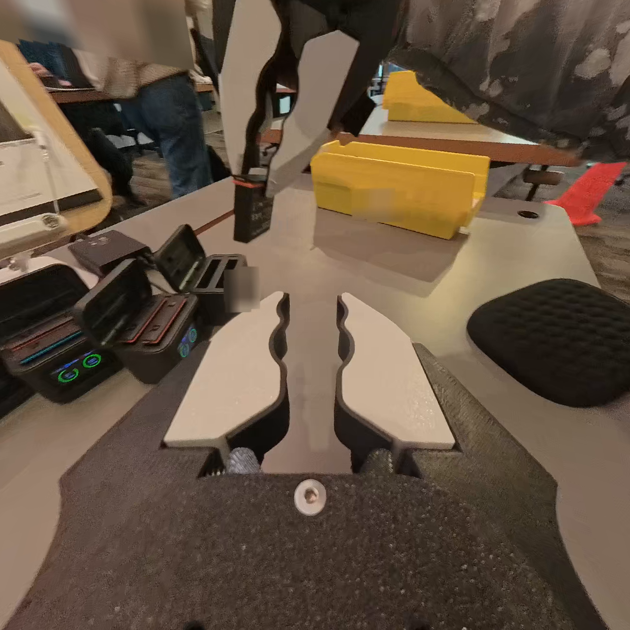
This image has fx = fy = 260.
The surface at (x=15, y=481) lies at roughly 18.5cm from the camera.
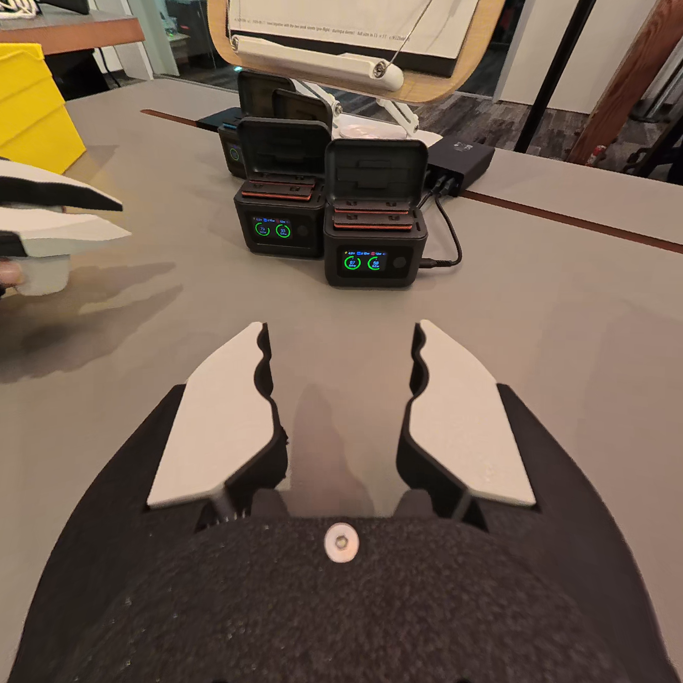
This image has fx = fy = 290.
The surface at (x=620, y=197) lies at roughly 34.5cm from the camera.
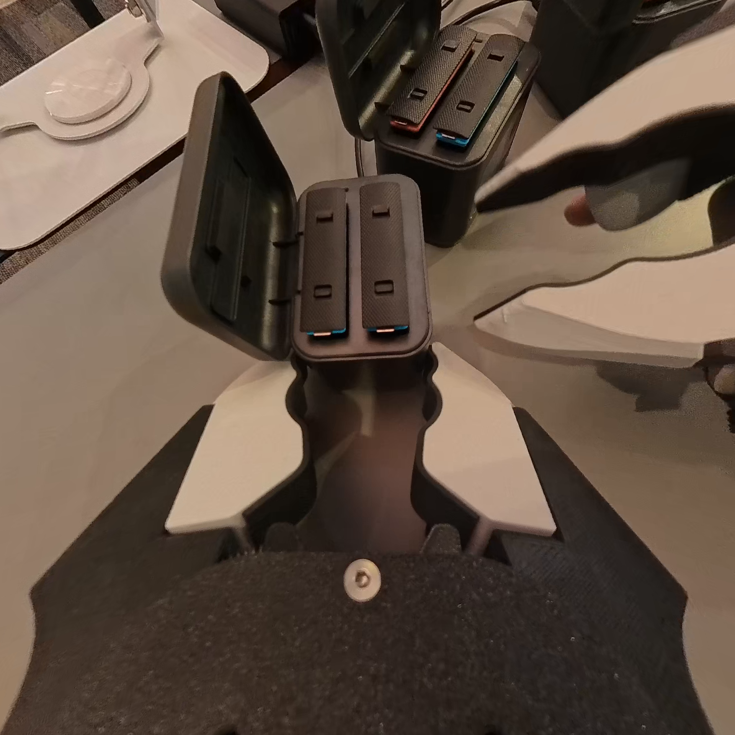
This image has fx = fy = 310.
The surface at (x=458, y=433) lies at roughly 8.2cm from the camera.
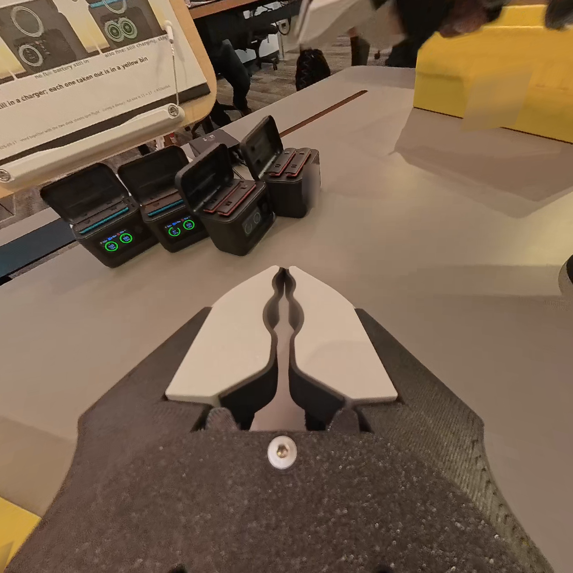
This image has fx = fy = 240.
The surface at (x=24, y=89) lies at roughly 24.8cm from the camera.
